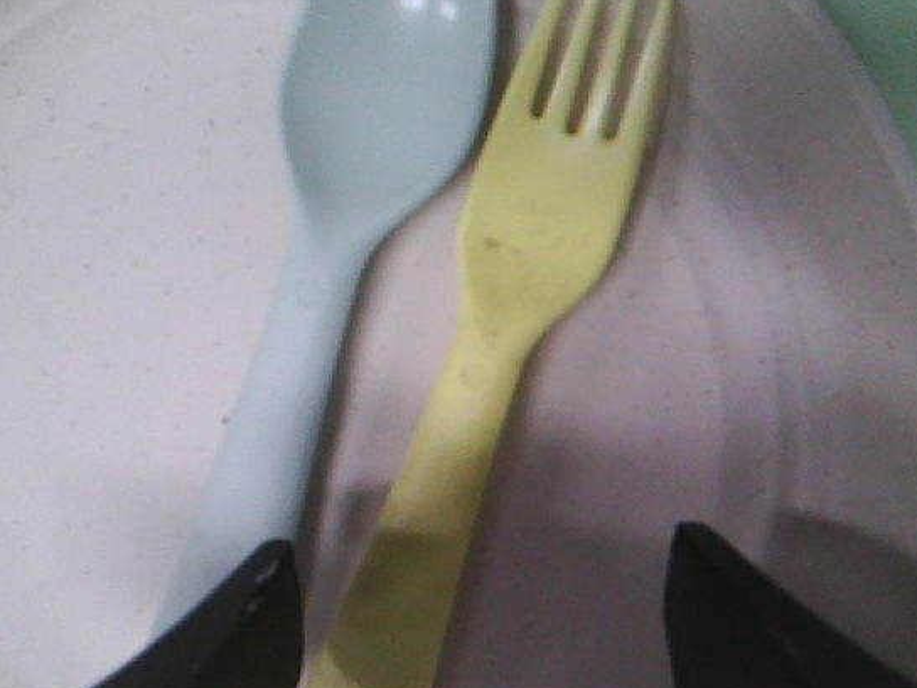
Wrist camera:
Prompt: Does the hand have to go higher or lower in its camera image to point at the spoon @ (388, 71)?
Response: up

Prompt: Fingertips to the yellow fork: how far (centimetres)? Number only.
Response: 6

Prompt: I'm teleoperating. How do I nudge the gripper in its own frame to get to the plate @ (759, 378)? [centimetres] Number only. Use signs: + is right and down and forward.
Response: +4, -2, +3

